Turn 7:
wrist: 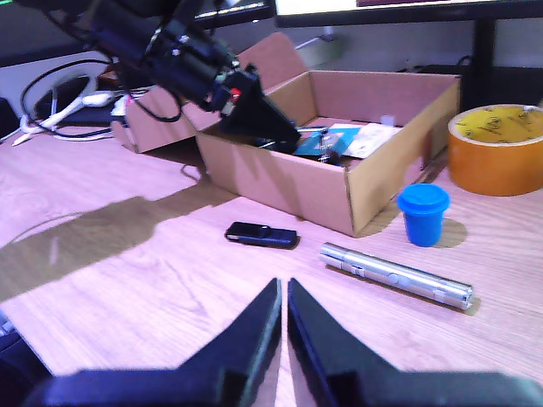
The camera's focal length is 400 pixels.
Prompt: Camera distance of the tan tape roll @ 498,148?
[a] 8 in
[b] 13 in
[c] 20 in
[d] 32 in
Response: b

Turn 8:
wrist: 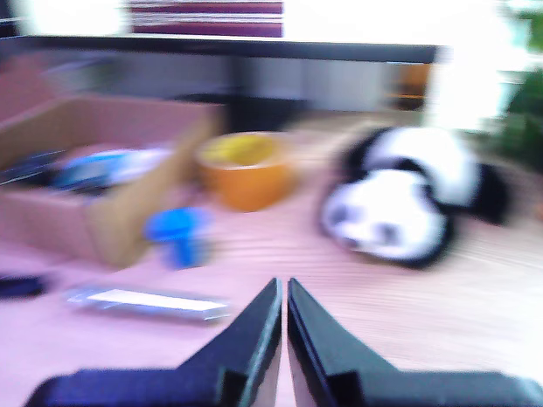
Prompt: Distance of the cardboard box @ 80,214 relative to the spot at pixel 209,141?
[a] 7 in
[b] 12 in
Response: a

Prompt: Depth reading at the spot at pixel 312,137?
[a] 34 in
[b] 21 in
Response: b

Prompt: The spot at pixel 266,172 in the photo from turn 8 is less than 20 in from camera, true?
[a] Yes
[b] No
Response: a

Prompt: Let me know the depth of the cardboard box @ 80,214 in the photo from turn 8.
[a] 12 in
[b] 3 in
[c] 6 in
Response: a

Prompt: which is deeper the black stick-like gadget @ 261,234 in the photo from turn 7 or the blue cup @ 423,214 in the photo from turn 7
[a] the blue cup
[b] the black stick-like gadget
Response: b

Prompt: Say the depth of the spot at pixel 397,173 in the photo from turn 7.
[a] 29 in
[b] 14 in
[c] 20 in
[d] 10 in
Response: b

